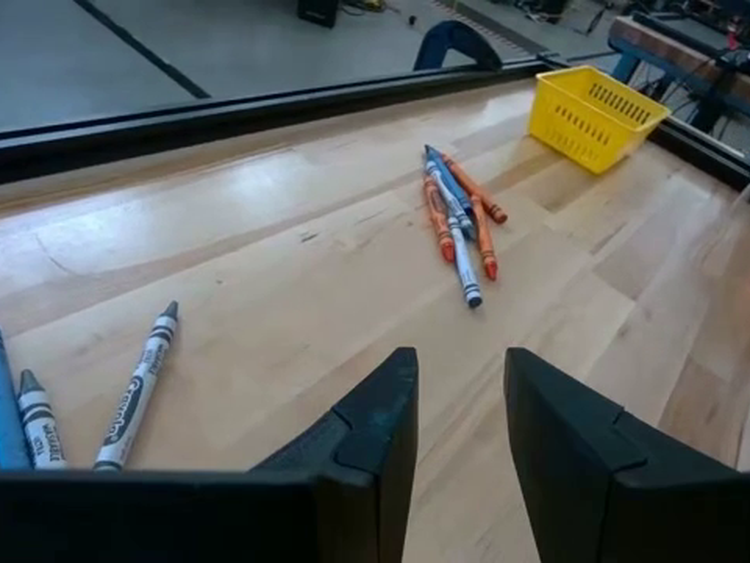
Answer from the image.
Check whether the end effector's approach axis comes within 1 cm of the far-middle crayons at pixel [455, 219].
No
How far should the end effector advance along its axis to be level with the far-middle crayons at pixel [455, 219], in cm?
24.4 cm
